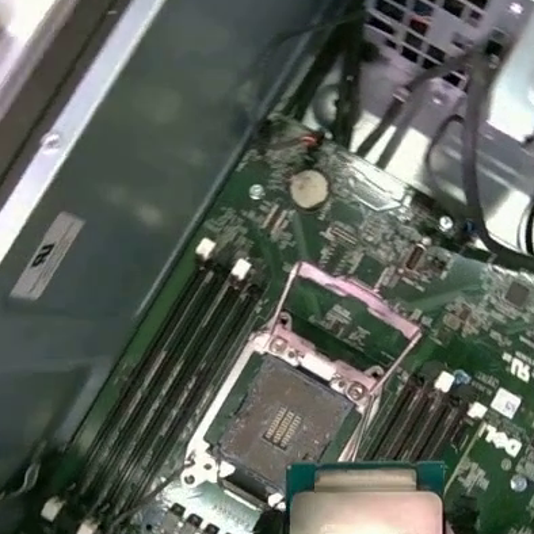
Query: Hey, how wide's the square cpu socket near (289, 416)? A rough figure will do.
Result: Best guess: 5 cm.
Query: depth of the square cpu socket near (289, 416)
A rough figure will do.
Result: Close to 28 cm.
